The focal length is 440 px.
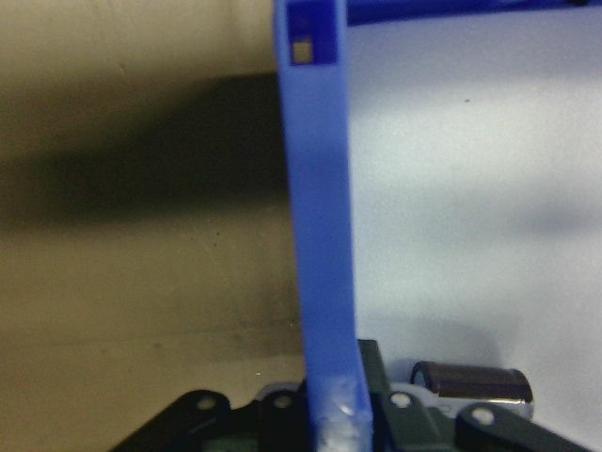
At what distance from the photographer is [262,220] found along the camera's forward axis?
28.9cm

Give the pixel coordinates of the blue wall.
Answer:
(324, 235)

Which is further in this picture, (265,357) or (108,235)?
(265,357)

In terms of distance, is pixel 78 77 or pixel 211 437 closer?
pixel 211 437

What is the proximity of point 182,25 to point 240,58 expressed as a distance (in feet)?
0.12

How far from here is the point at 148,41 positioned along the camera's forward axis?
9.91 inches

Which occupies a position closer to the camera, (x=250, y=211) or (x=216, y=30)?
(x=216, y=30)

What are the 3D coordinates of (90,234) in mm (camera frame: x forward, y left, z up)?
(288, 142, -6)

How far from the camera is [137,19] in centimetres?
24.8

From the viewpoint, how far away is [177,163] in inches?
10.81

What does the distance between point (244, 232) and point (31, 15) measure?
17.4 centimetres

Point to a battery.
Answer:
(470, 386)

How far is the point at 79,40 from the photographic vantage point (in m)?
0.25

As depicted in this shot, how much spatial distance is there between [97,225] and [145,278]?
0.154 ft

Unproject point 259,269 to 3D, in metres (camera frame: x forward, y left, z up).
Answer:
(0.301, 0.032, -0.030)

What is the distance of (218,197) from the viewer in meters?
0.28

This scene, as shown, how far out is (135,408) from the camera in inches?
13.11

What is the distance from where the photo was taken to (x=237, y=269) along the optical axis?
30.0cm

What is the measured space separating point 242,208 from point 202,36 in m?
0.11
